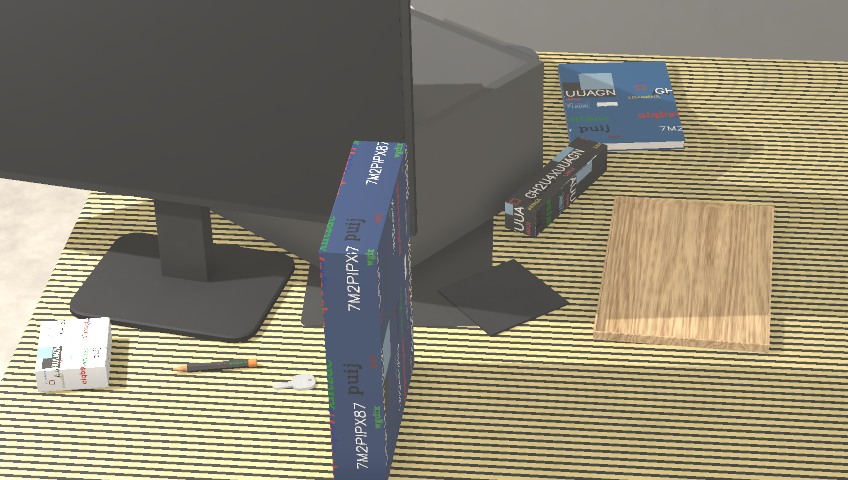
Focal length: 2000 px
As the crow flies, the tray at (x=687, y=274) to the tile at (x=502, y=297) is 0.21 m.
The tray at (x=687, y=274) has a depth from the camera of 2.24 m.
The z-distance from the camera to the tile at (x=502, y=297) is 2.21 m.
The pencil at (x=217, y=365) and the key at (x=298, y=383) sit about 0.09 m from each other.
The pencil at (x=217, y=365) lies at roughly 2.11 m from the camera.
